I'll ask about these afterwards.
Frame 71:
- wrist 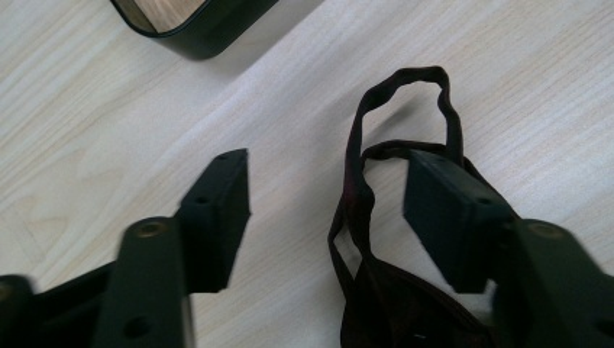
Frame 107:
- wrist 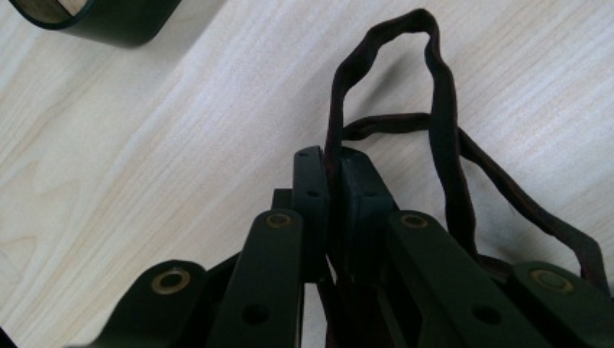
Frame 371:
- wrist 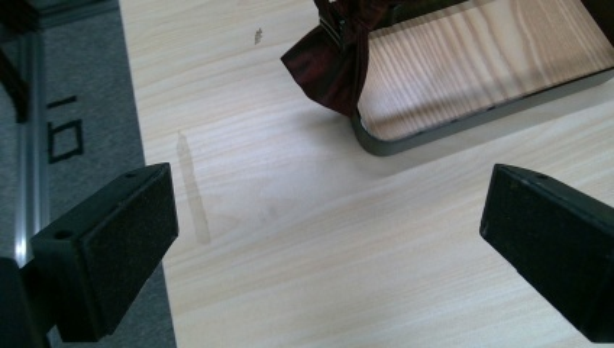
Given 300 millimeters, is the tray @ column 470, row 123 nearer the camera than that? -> yes
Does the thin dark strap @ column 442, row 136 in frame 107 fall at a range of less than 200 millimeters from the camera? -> yes
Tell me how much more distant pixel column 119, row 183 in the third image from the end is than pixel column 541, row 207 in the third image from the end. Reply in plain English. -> Just about 30 millimeters.
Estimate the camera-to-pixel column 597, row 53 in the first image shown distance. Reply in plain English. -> Approximately 118 millimeters.
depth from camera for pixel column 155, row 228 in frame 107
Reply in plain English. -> Close to 134 millimeters.
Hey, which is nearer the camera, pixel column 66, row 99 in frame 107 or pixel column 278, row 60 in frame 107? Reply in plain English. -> Pixel column 278, row 60 in frame 107, by the look of it.
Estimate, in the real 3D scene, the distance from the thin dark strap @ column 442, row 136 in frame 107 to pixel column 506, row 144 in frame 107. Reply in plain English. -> Estimated: 27 millimeters.
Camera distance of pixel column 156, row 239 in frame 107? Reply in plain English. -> Around 134 millimeters.
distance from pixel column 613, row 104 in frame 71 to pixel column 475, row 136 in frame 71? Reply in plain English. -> I'd say 50 millimeters.
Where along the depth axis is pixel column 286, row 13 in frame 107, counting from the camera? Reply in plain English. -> It's 109 millimeters away.
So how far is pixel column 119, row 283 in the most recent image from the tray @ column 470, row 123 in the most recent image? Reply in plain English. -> I get 221 millimeters.
